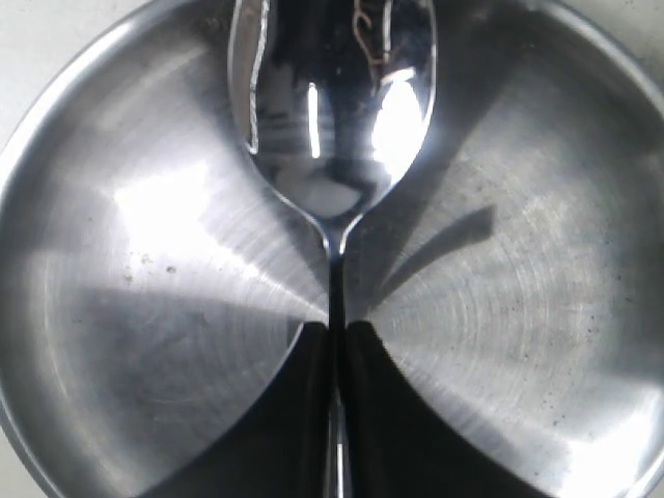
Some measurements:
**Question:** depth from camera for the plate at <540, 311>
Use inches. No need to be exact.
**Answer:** 6in

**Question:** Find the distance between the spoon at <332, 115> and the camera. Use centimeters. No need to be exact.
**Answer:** 10cm

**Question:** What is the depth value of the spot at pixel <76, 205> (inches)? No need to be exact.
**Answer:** 5in

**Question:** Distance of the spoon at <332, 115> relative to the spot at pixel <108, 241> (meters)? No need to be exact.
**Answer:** 0.08m

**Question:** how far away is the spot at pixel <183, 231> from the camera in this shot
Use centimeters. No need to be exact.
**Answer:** 14cm

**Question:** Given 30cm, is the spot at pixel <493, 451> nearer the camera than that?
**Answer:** Yes

